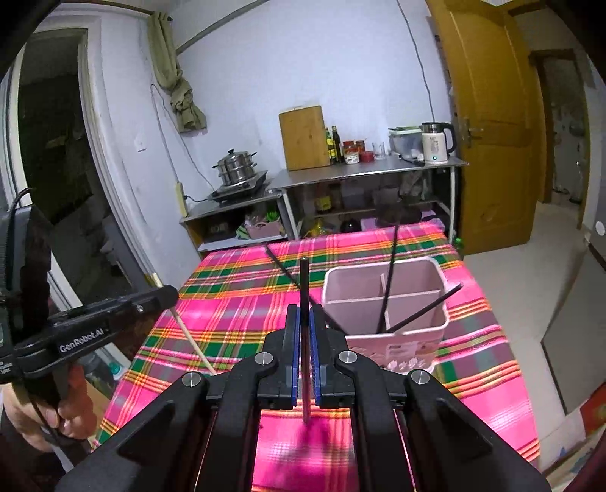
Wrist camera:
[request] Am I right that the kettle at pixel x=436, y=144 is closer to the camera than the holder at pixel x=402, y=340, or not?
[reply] no
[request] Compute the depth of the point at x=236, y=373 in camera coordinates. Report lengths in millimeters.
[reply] 69 mm
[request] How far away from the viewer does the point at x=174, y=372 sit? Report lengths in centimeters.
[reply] 36.9 cm
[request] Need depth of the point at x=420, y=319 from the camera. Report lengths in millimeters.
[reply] 274 mm
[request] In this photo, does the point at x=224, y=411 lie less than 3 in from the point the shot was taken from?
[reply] yes
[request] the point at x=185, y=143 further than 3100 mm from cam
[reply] no
